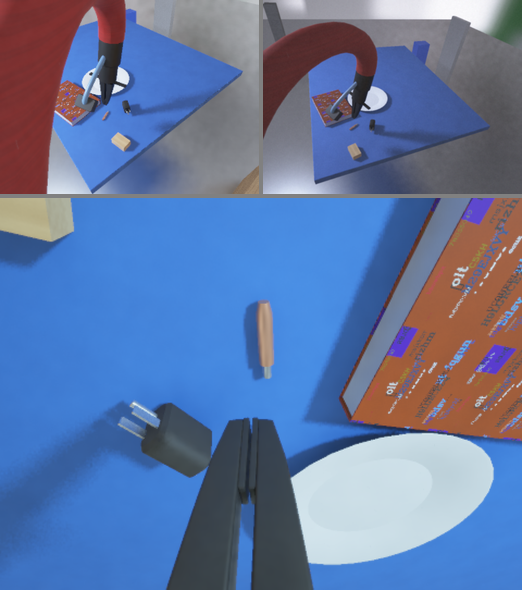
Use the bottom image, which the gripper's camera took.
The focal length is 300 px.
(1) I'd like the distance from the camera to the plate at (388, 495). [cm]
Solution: Estimated at 29.3 cm.
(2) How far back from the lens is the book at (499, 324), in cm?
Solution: I'd say 15.7 cm.
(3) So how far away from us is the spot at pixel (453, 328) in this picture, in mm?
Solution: 156 mm, roughly.
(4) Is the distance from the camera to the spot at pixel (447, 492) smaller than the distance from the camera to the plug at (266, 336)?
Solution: No
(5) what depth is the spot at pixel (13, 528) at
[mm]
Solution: Depth: 274 mm.
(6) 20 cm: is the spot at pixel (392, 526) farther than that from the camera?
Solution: Yes
